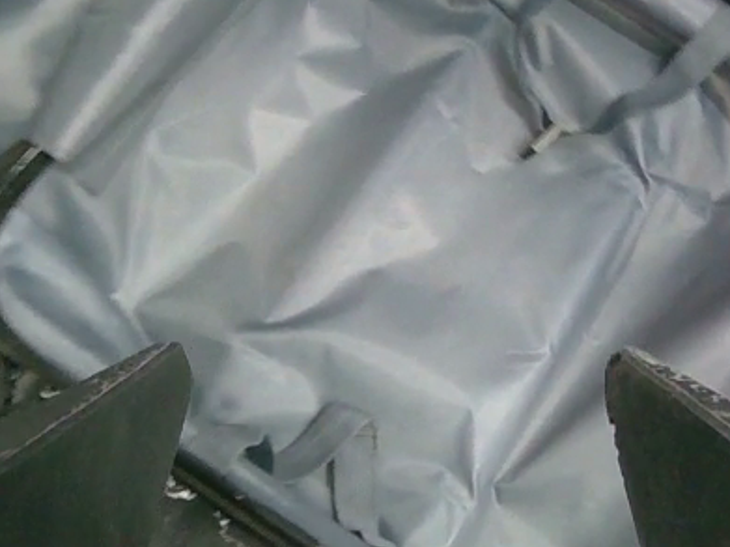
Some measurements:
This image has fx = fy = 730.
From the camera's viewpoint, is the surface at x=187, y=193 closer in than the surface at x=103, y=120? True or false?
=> False
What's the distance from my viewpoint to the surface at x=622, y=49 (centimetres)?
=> About 47.0 cm
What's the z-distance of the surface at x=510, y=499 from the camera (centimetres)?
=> About 41.9 cm
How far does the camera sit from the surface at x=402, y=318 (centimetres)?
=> About 43.5 cm
